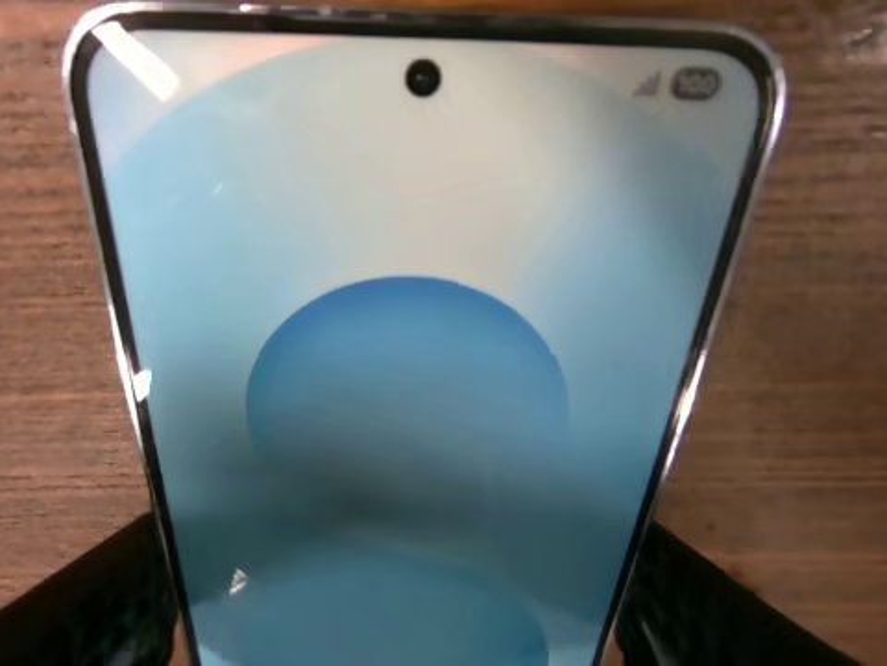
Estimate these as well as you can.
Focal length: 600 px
the phone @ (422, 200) depth value: 6 cm
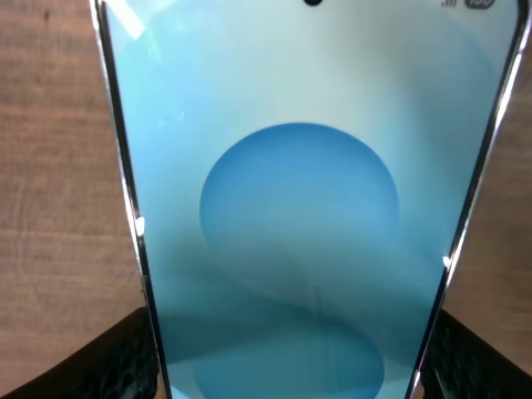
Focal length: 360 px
the phone depth value: 6 cm
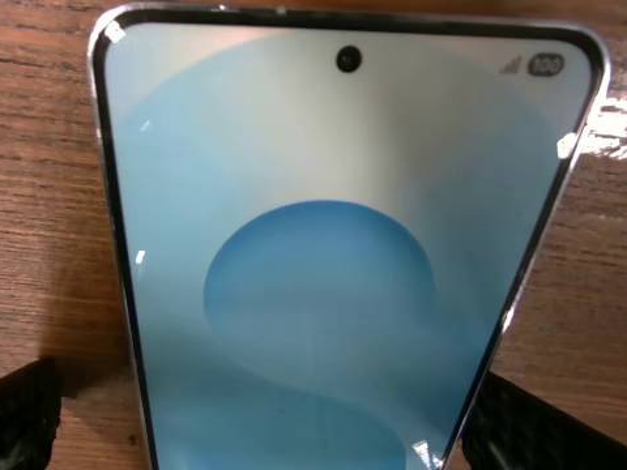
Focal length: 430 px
the phone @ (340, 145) depth value: 6 cm
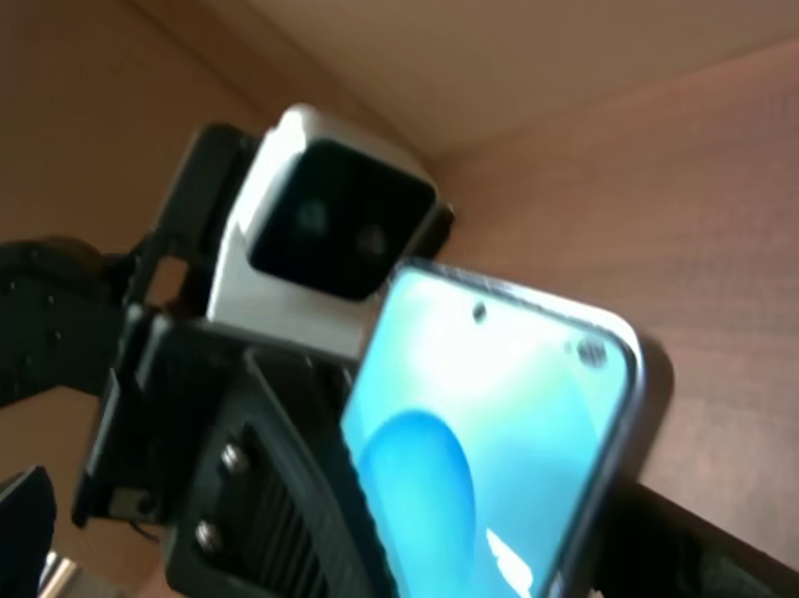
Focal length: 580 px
the phone depth value: 9 cm
